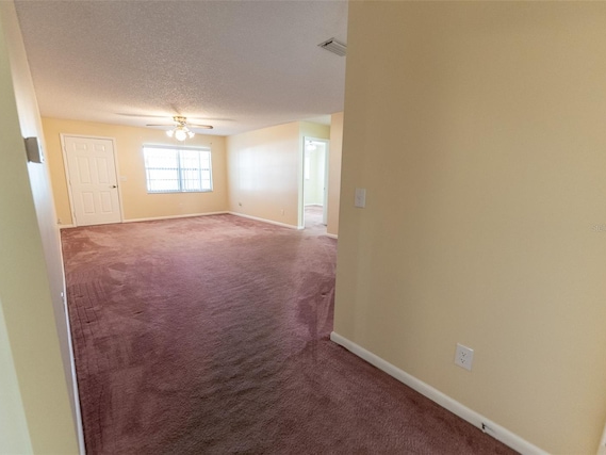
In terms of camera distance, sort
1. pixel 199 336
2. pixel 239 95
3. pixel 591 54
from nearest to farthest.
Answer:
pixel 591 54 < pixel 199 336 < pixel 239 95

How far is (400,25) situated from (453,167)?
32.0 inches

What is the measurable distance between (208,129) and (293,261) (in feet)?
14.6

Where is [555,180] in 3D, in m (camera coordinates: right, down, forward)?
(0.97, -0.18, 1.10)

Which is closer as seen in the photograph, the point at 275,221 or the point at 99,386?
the point at 99,386

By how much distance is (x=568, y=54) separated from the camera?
104 cm

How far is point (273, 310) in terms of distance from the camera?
2.49 m

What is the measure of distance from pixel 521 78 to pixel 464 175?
41 cm

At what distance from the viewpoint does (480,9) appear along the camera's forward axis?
3.93ft

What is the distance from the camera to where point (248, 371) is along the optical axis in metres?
1.71

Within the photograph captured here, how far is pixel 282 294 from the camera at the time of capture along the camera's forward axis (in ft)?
9.27

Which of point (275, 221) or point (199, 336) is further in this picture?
point (275, 221)

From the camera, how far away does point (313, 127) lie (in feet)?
20.3

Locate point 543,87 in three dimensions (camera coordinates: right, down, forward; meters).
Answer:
(0.93, -0.54, 1.10)

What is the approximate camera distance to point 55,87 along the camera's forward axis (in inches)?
128

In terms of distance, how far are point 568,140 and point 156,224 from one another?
22.6 feet

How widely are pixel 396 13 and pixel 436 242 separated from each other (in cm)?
123

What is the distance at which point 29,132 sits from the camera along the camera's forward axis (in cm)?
126

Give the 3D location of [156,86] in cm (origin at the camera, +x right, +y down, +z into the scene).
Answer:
(-180, -171, 319)

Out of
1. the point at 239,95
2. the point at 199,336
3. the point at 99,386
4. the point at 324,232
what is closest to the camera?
the point at 99,386

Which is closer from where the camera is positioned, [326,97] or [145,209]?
[326,97]

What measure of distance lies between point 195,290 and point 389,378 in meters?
2.04

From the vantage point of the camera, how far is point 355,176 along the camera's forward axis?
1.78m
